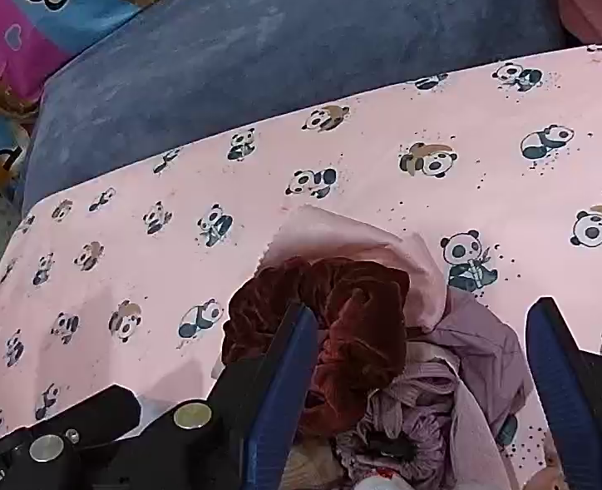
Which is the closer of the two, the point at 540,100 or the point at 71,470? The point at 71,470 is nearer the lens.
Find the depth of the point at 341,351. Its depth is about 15.7 centimetres.
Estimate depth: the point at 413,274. Maybe 19.3 centimetres.
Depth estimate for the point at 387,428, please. 17.4 centimetres, roughly.
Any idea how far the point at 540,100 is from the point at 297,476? My estimate is 25.3 centimetres.
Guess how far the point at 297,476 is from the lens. Its depth is about 18.7 centimetres.
